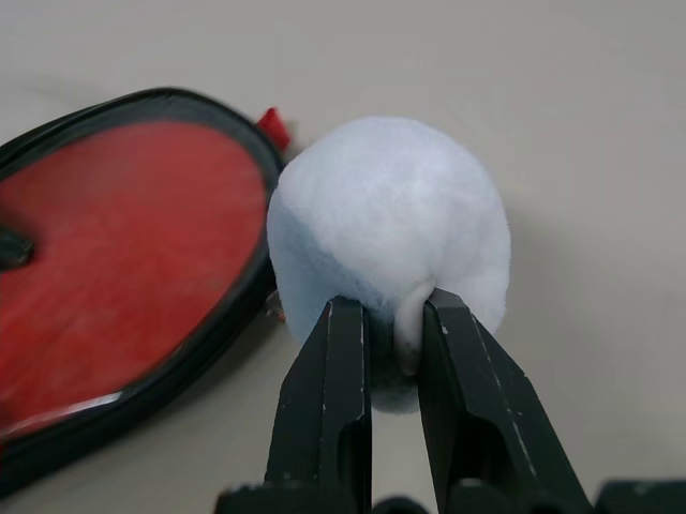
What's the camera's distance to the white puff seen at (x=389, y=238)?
84 mm

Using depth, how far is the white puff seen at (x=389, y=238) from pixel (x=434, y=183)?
18 mm

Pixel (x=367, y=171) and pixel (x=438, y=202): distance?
17 mm

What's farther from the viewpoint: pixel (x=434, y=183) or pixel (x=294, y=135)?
pixel (x=294, y=135)

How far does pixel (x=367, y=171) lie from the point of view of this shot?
93 mm

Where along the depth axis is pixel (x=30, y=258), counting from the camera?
201 mm

